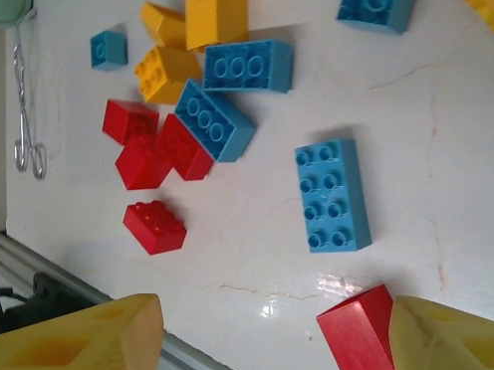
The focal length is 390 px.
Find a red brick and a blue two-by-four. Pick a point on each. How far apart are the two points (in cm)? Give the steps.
Red brick: pixel (361, 336), depth ≈ 20.0 cm
Blue two-by-four: pixel (333, 196), depth ≈ 22.1 cm
Difference across the image ≈ 7.2 cm
Depth difference = 22.1 − 20.0 = 2.1 cm
Straight-line distance = √(difference across the image² + depth difference²) = √(7.2² + 2.1²) = 7.5 cm
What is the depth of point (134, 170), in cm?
32.9
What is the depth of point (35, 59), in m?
0.536
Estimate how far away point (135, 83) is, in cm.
37.9
